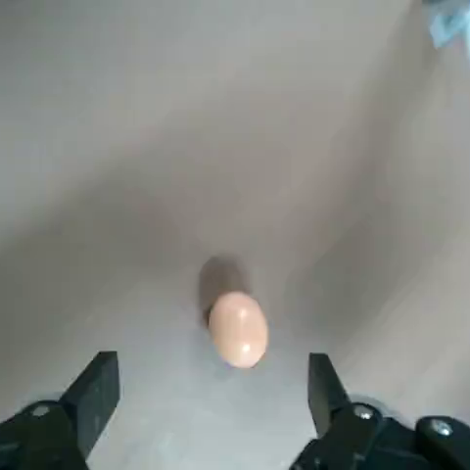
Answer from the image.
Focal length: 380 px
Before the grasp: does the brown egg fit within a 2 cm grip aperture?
No
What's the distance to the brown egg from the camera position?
About 26.1 cm
